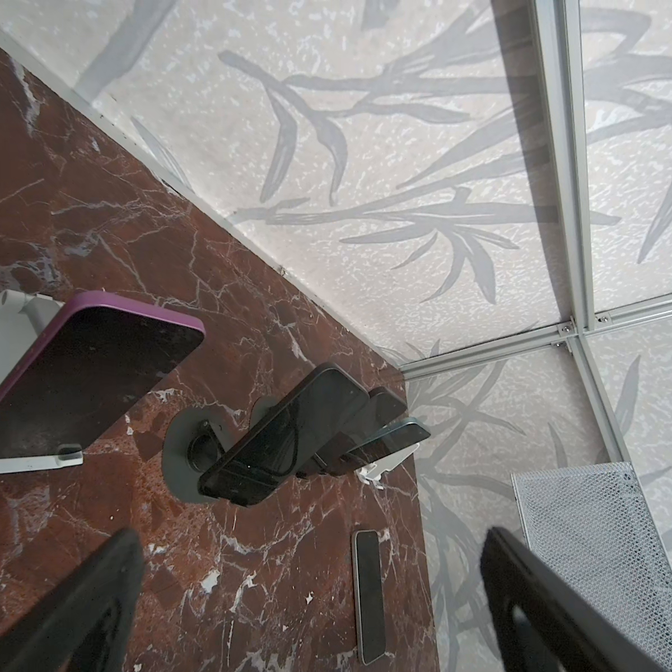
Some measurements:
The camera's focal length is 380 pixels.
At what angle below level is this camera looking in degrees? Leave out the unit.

27

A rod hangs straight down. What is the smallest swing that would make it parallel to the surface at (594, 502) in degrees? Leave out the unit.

4

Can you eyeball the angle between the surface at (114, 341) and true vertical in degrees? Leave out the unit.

17

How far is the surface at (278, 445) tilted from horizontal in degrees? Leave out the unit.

59

